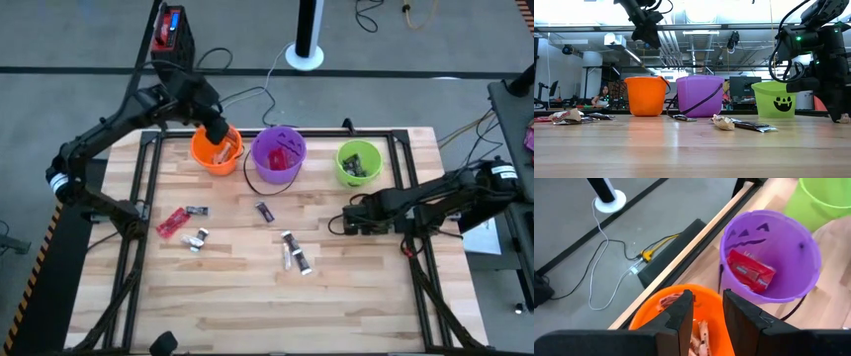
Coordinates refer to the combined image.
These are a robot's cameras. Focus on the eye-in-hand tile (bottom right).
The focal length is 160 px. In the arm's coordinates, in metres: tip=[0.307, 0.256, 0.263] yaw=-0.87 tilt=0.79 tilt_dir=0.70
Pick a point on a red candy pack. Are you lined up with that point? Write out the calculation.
Red candy pack: at (751, 270)
Going straight down, the gripper lands at: (700, 327)
Error right in the picture: about 0.124 m
Error up in the picture: about 0.127 m
Picture right, in the arm's axes = (cos(yaw), sin(yaw)) = (cos(-0.87), sin(-0.87)) = (0.645, -0.764)
Picture up, in the arm's axes = (-sin(yaw), cos(yaw)) = (0.764, 0.645)
Move = error right * picture right + error up * picture up = 0.124 * (0.645, -0.764) + 0.127 * (0.764, 0.645) = (0.177, -0.013) m
Target = tip + move = (0.307, 0.256) + (0.177, -0.013) = (0.484, 0.243) m
Length of the move = sqrt(0.177^2 + (-0.013)^2) = 0.177 m
Lined up (within 0.02 m)? 0.177 >= 0.02, so no
